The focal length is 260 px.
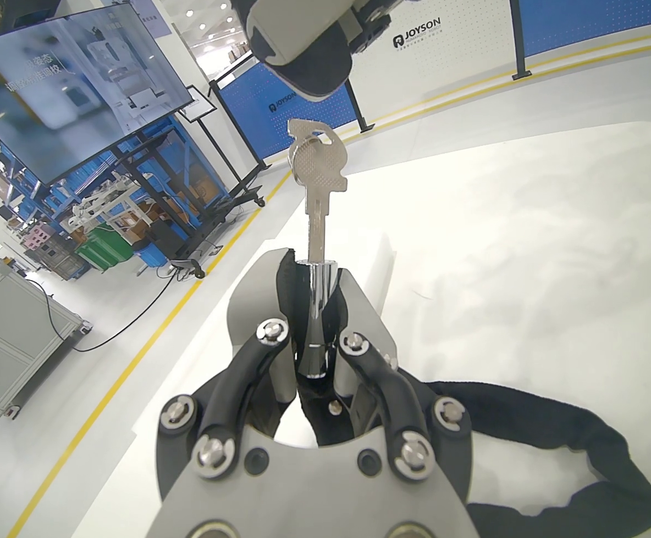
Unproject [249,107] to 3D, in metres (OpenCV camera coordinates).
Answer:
(-0.885, -1.895, 3.040)

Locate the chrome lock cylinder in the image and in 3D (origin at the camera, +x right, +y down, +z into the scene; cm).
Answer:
(315,316), at (-0.5, 2.1, 11.7)

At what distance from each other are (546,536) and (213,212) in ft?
9.009

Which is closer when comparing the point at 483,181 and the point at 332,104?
the point at 483,181

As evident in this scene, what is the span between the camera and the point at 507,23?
6.179 feet

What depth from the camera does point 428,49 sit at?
2176 millimetres

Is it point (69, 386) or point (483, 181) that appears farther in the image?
point (69, 386)

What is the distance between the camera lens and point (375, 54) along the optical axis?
231.8cm

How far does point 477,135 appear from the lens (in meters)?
1.720

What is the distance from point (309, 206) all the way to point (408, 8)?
285.3cm

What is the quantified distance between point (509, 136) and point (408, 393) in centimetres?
199.9

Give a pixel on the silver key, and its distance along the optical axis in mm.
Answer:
(315, 168), 120 mm

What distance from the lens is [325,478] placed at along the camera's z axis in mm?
60

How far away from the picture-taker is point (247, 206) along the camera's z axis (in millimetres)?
2780

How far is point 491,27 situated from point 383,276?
2747mm

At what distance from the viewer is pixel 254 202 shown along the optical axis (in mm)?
2746

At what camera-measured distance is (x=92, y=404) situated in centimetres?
144.3

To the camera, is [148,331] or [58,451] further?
[148,331]

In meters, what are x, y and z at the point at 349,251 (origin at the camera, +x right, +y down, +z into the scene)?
(0.030, -0.022, 0.335)
